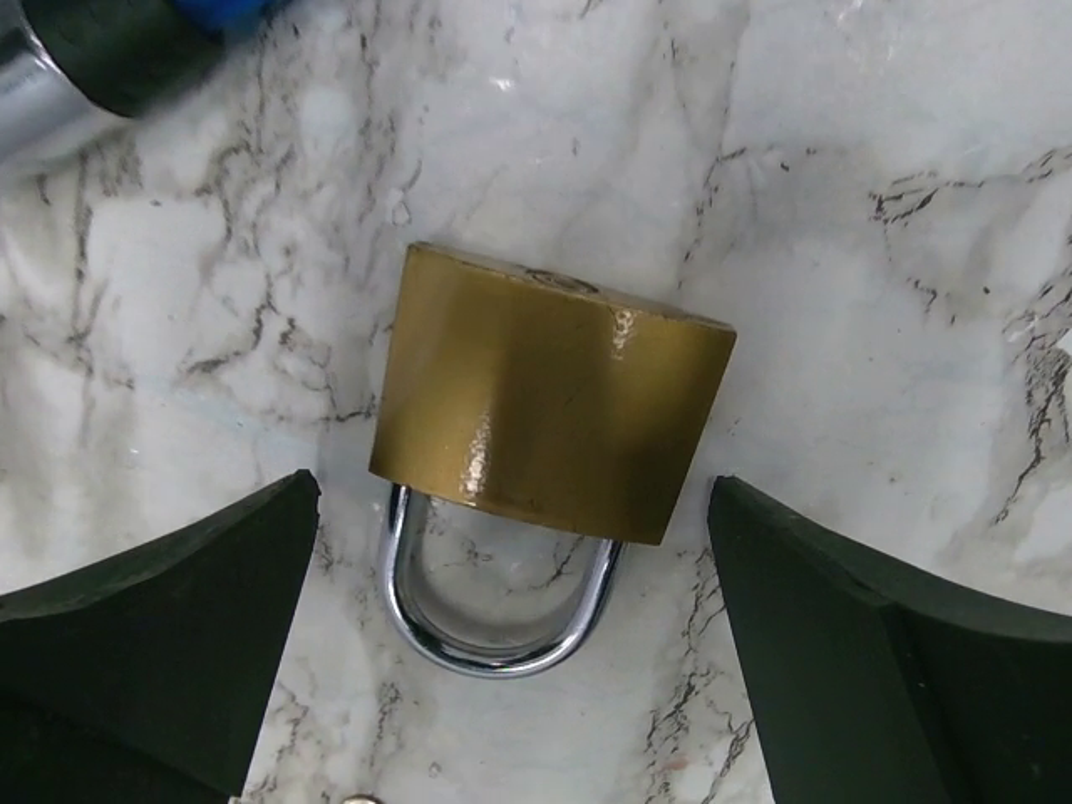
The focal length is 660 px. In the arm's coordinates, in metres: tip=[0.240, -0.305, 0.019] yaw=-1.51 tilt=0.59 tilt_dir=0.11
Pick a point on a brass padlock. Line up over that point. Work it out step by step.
Brass padlock: pixel (548, 397)
Spot straight below the gripper: (512, 492)
Gap right in the image ≈ 0.009 m
Gap up in the image ≈ 0.027 m
Image right, in the arm's axes = (cos(yaw), sin(yaw)) = (cos(-1.51), sin(-1.51)) = (0.061, -0.998)
Image up, in the arm's axes = (-sin(yaw), cos(yaw)) = (0.998, 0.061)
Move = gap right × image right + gap up × image up = 0.009 × (0.061, -0.998) + 0.027 × (0.998, 0.061) = (0.027, -0.007) m
Goal = tip + move = (0.240, -0.305) + (0.027, -0.007) = (0.267, -0.312) m
Length of the move = √(0.027² + (-0.007)²) = 0.028 m
Lined up already (within 0.02 m)? 0.028 ≥ 0.02, so no
